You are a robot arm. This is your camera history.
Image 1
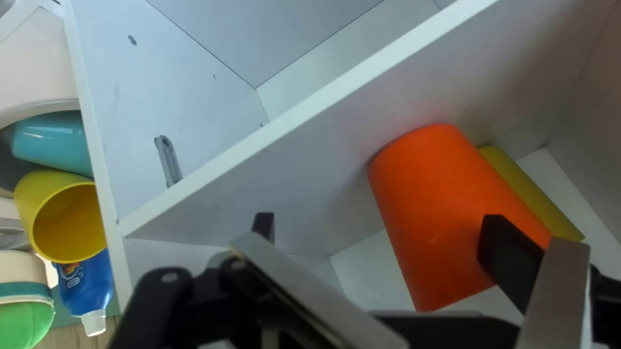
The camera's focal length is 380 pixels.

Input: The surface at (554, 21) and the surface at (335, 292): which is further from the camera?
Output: Of the surface at (554, 21) and the surface at (335, 292), the one with the larger depth is the surface at (554, 21).
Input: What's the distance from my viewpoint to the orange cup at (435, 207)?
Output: The distance between the lens and the orange cup at (435, 207) is 187 millimetres.
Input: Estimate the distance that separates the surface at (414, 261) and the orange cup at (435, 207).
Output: In the real scene, the surface at (414, 261) and the orange cup at (435, 207) are separated by 28 millimetres, point to point.
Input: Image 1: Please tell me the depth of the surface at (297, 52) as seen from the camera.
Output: The surface at (297, 52) is at a depth of 496 millimetres.
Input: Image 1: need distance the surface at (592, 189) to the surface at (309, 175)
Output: A straight line from the surface at (592, 189) to the surface at (309, 175) would be 250 millimetres long.
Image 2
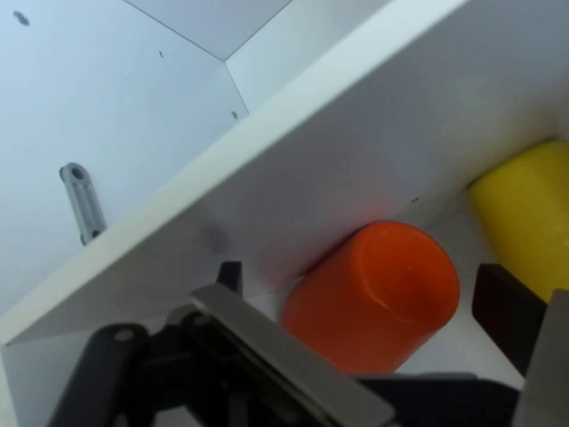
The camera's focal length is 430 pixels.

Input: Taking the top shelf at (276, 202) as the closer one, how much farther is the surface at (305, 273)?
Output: Subtracting the depth of the top shelf at (276, 202) from that of the surface at (305, 273) gives 132 millimetres.
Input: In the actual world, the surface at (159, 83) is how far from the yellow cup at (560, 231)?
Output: Taking depth into account, the surface at (159, 83) and the yellow cup at (560, 231) are 270 millimetres apart.
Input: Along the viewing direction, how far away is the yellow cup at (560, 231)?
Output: The image puts the yellow cup at (560, 231) at a depth of 199 millimetres.
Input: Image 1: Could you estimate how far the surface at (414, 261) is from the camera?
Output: From where the picture was taken, the surface at (414, 261) is about 189 millimetres away.
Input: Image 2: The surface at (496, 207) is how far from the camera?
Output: The surface at (496, 207) is at a depth of 223 millimetres.
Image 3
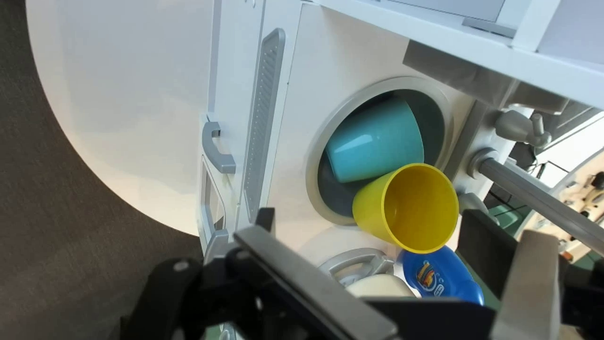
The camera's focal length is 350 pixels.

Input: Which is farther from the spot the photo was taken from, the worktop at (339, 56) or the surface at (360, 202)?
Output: In terms of distance to the camera, between the worktop at (339, 56) and the surface at (360, 202) the larger belongs to the surface at (360, 202).
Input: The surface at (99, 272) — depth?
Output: Measured from the camera, the surface at (99, 272) is 1650 millimetres away.
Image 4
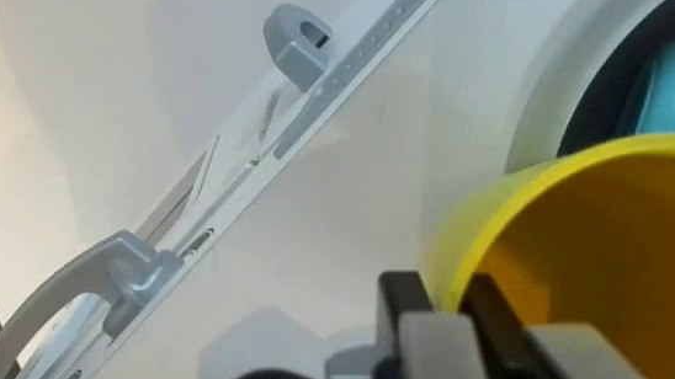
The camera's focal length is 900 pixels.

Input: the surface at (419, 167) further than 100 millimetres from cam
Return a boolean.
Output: True
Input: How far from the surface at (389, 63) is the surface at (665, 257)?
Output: Measured in 3D, the distance from the surface at (665, 257) to the surface at (389, 63) is 79 millimetres.
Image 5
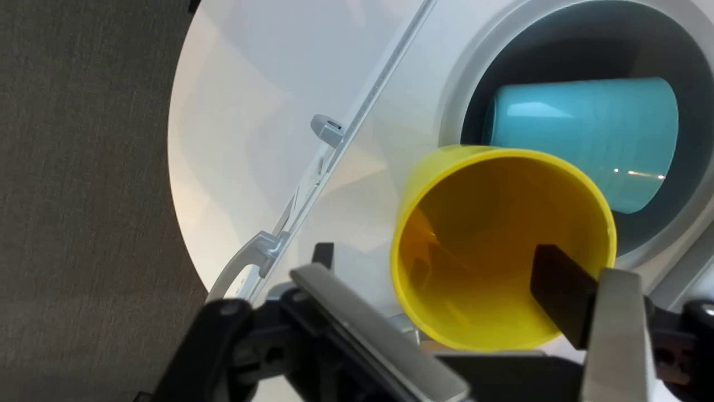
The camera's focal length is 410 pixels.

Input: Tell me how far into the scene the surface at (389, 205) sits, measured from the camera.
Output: The surface at (389, 205) is at a depth of 221 millimetres.
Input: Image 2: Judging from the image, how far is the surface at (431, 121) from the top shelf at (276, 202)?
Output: The straight-line distance between the surface at (431, 121) and the top shelf at (276, 202) is 50 millimetres.
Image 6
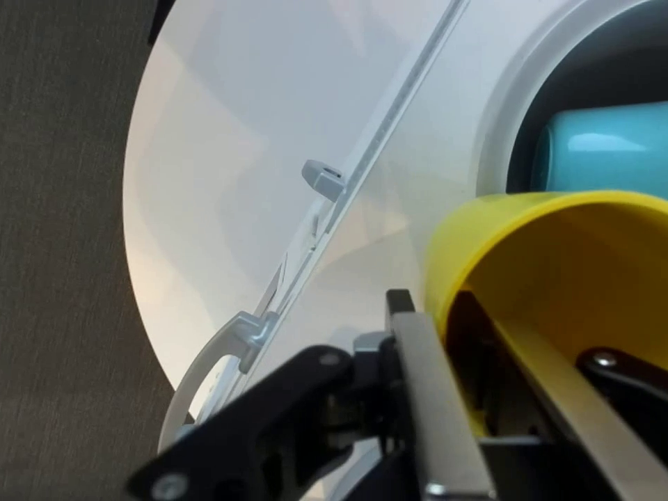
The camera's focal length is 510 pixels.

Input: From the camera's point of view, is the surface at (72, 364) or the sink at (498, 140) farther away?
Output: When the sink at (498, 140) and the surface at (72, 364) are compared by camera distance, the farther is the surface at (72, 364).
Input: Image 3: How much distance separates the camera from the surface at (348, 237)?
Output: The surface at (348, 237) lies at roughly 380 millimetres from the camera.
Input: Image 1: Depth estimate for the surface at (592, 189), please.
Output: The camera depth at the surface at (592, 189) is 312 millimetres.
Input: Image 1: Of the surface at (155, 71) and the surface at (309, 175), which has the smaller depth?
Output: Comparing the surface at (155, 71) and the surface at (309, 175), the smaller distance from the camera belongs to the surface at (309, 175).
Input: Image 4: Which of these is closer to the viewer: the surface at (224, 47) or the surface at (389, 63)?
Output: Of the surface at (389, 63) and the surface at (224, 47), the one nearer the lens is the surface at (389, 63).
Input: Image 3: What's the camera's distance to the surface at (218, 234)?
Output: Along the camera's viewing axis, the surface at (218, 234) is 457 millimetres out.
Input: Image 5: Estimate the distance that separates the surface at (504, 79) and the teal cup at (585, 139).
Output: distance from the surface at (504, 79) to the teal cup at (585, 139) is roughly 53 millimetres
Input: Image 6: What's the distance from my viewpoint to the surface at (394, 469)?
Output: The surface at (394, 469) appears at a camera distance of 87 millimetres.
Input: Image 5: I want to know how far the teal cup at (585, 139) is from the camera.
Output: The teal cup at (585, 139) appears at a camera distance of 212 millimetres.
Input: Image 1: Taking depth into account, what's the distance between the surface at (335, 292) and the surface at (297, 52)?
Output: distance from the surface at (335, 292) to the surface at (297, 52) is roughly 446 millimetres
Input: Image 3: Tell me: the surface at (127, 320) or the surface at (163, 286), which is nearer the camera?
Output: In the depth comparison of the surface at (127, 320) and the surface at (163, 286), the closer one is the surface at (163, 286).
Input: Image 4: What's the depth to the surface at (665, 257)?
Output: The surface at (665, 257) appears at a camera distance of 211 millimetres.
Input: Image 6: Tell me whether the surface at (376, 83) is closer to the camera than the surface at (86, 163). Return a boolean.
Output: True
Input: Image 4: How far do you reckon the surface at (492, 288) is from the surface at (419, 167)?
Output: distance from the surface at (492, 288) to the surface at (419, 167) is roughly 73 millimetres
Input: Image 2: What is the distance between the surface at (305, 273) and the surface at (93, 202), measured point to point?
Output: As the crow flies, the surface at (305, 273) to the surface at (93, 202) is 126 millimetres.
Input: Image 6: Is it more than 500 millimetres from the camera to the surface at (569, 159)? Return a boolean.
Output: False
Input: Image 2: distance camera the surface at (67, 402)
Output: Measured from the camera, the surface at (67, 402) is 79 millimetres away.
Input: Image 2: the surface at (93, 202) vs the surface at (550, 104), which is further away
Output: Of the surface at (93, 202) and the surface at (550, 104), the more remote from the camera is the surface at (93, 202).
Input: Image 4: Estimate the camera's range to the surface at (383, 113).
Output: Seen from the camera, the surface at (383, 113) lies at a depth of 229 millimetres.
